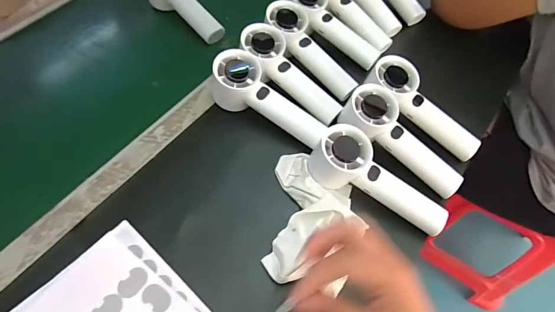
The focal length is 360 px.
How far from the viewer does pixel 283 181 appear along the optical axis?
1.352 feet

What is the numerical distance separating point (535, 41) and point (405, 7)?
0.197 m

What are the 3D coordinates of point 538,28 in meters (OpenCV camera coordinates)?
(0.379, -0.184, 0.519)

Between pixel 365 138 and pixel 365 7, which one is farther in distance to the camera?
pixel 365 7

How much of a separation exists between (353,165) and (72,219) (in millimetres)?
305

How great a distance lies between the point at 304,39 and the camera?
19.31 inches

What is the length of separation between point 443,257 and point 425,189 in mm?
711

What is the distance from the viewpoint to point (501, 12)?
1.600ft

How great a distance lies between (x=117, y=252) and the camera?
35.1cm

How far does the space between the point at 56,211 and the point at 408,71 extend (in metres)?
0.438

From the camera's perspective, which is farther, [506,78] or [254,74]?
[506,78]

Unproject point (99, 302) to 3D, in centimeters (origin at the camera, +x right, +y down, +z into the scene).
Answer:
(-16.5, 13.5, 33.2)

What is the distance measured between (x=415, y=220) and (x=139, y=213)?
0.974 feet

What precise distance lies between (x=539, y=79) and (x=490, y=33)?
0.113 meters

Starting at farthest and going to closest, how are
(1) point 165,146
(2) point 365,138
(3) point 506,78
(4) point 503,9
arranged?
(3) point 506,78 > (4) point 503,9 > (1) point 165,146 > (2) point 365,138

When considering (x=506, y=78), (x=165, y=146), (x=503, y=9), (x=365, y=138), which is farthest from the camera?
(x=506, y=78)

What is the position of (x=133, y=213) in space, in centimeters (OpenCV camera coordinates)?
(-15.5, 6.1, 38.6)

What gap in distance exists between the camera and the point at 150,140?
442mm

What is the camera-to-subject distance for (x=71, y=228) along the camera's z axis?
0.374 meters

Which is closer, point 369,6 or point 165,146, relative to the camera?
point 165,146

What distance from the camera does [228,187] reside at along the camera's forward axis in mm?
416

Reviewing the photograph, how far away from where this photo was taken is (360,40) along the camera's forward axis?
0.514 m

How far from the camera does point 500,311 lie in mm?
1821
